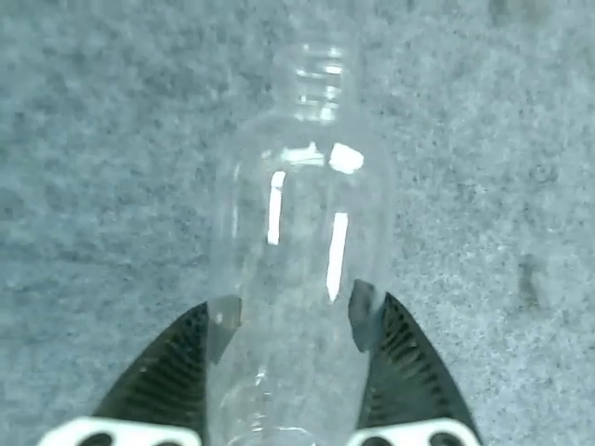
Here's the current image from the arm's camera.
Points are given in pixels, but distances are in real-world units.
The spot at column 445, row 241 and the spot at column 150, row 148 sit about 0.11m from each other.
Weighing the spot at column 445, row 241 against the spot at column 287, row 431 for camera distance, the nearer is the spot at column 287, row 431.
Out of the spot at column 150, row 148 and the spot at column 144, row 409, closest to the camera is the spot at column 144, row 409.
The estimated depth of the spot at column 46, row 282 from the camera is 0.12m.
